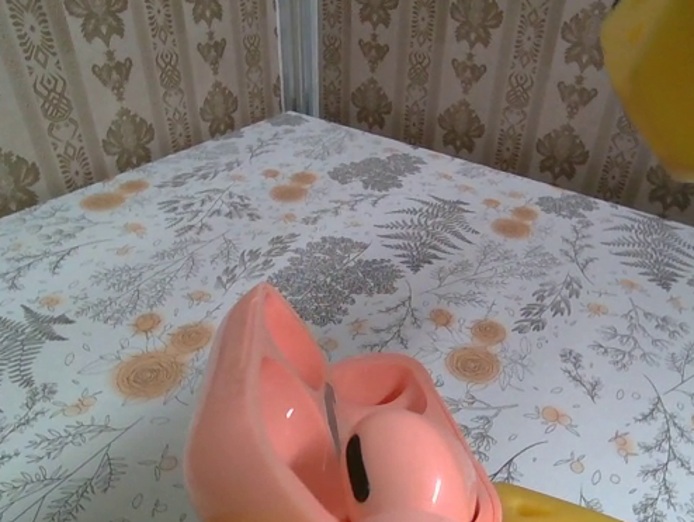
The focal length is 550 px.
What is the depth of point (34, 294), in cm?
41.6
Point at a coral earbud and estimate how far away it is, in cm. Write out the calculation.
Position in the image: (409, 474)
Opposite edges: (350, 519), (472, 516)
Size in pixels = √((472 - 350)² + (519 - 516)²) = 122 px
Real size ≈ 1.6 cm
Depth = focal length · real size / size in pixels = 550 · 1.6 / 122 = 7.2 cm
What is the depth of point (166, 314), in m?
0.411
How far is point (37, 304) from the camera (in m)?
0.407
